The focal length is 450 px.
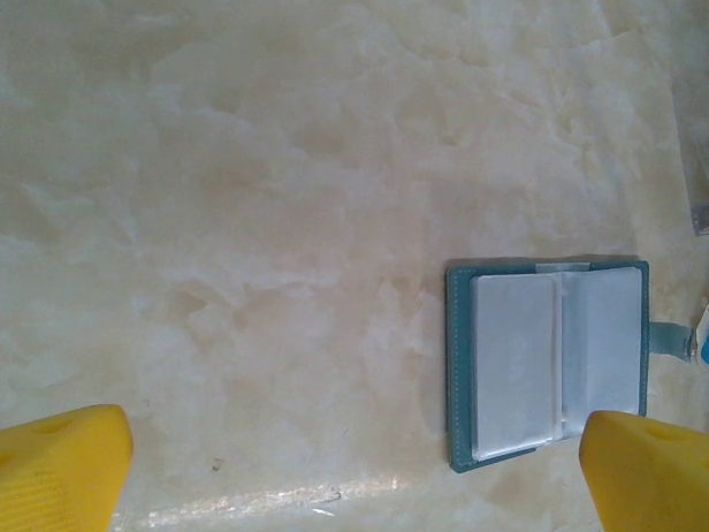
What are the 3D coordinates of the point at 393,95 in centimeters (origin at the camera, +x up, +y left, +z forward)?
(8.1, -1.8, 21.4)

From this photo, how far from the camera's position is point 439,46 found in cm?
22.5

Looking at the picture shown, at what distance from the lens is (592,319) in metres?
0.26

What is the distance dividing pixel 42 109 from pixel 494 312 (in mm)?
211

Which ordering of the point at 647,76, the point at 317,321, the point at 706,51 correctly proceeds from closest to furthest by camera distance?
the point at 317,321 < the point at 647,76 < the point at 706,51

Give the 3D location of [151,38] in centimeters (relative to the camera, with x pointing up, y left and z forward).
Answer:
(8.6, 7.6, 16.8)

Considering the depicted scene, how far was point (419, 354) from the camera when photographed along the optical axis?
0.22 metres

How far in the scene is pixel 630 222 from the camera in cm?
29.2

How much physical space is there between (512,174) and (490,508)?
182 millimetres

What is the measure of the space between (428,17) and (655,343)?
0.25 m

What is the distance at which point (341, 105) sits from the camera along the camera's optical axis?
0.20 metres

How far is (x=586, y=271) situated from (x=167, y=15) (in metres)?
0.25

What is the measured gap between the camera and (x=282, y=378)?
0.19 m

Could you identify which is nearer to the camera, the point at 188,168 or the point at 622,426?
the point at 622,426

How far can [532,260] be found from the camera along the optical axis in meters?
0.26

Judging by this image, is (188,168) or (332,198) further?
(332,198)

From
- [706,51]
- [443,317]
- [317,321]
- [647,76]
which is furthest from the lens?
[706,51]

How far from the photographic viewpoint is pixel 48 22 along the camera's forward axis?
0.15 m

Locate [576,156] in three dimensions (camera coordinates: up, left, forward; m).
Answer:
(0.065, -0.132, 0.268)

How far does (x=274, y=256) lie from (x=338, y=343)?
0.05 meters

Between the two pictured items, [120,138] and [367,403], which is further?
[367,403]

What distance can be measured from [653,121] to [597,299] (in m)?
0.13

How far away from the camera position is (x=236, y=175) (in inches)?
7.22
